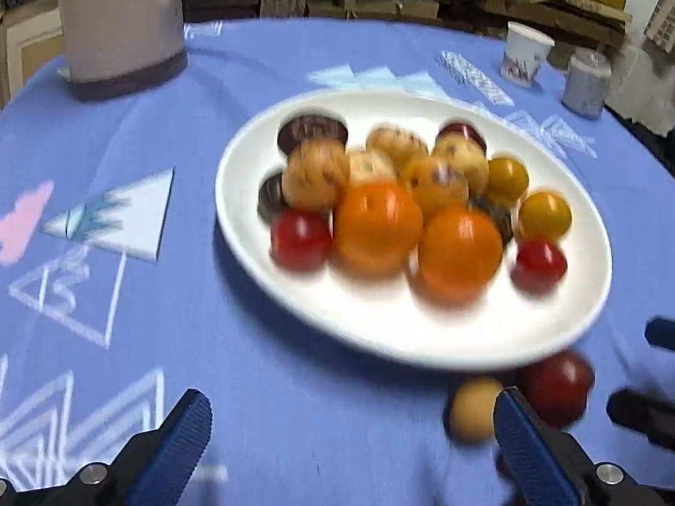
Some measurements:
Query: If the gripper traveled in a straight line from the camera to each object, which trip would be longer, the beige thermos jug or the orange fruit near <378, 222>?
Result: the beige thermos jug
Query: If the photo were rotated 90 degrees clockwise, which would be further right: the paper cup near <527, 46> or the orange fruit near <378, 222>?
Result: the paper cup
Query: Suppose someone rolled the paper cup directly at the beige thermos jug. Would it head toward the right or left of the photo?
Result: left
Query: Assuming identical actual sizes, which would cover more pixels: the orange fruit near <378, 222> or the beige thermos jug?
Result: the orange fruit
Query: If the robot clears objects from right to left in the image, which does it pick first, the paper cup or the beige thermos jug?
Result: the paper cup
